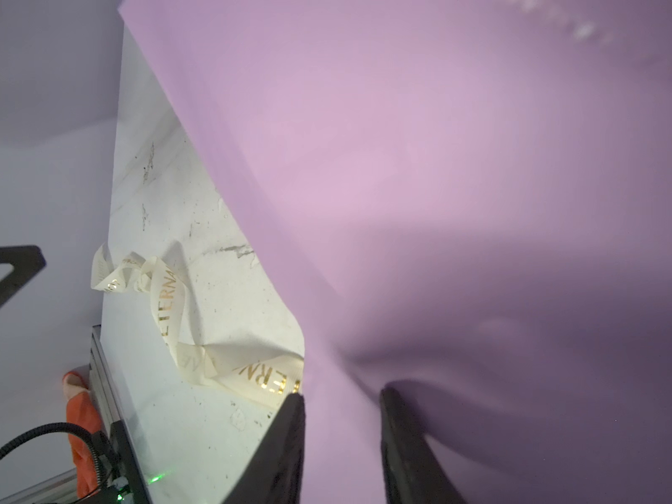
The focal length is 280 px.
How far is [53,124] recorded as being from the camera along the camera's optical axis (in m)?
0.40

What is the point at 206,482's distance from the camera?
207 millimetres

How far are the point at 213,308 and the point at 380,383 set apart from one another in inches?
5.43

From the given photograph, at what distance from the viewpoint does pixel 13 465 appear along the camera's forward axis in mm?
496

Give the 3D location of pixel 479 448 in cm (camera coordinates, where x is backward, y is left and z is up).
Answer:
(-8.6, -4.3, -5.5)

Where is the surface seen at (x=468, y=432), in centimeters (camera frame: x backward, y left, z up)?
(-8.8, -4.1, -5.2)

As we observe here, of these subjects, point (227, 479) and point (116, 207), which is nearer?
point (227, 479)

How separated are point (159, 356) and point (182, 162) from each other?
173 mm

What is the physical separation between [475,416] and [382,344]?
34 millimetres

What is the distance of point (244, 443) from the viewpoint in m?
0.17

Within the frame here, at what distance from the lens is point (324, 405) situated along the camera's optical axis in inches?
4.97

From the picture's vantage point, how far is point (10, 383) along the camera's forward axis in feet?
1.50

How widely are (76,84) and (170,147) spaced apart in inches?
11.36

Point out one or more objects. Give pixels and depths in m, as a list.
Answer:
- cream lettered ribbon [168, 314]: 0.218 m

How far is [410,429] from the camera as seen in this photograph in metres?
0.07

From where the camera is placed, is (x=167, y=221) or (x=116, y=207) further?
(x=116, y=207)

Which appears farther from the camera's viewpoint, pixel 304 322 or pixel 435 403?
pixel 304 322

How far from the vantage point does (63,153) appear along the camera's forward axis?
1.350ft
